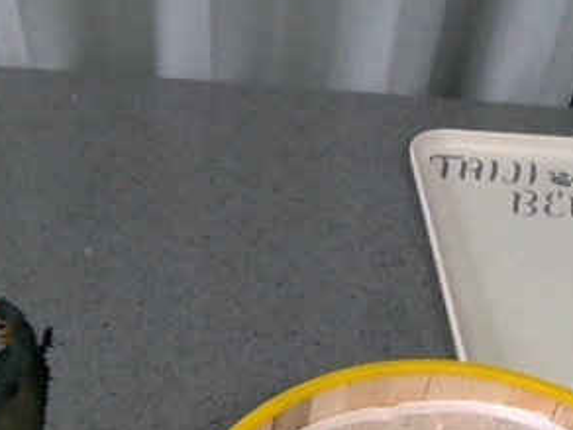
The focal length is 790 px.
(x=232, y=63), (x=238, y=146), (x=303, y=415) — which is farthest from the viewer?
(x=232, y=63)

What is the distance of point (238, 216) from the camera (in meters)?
0.519

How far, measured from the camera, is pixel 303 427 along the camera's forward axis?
0.322 m

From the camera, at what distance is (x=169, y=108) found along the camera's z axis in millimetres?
651

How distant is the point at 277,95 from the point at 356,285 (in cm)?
26.5

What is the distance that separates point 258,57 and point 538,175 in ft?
0.792

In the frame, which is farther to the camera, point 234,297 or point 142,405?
point 234,297

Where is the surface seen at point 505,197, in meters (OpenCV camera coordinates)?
(0.154, -0.013, 0.561)

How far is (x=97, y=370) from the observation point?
0.400 meters

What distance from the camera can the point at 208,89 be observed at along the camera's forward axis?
683mm

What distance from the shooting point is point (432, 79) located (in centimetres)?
66.9

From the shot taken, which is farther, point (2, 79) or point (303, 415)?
point (2, 79)

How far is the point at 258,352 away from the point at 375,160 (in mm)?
229

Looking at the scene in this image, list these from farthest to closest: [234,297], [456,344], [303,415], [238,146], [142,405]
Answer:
[238,146] → [234,297] → [456,344] → [142,405] → [303,415]

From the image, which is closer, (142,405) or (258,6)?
(142,405)

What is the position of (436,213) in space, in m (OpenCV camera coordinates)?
(0.100, -0.002, 0.534)

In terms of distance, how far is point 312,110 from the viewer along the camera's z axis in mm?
665

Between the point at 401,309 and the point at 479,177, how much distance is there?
0.561 ft

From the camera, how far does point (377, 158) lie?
0.600m

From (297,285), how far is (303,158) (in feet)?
0.506

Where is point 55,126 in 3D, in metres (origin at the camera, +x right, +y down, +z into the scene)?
(-0.185, -0.071, 0.616)

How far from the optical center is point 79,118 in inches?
24.75

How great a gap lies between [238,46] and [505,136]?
0.225 meters
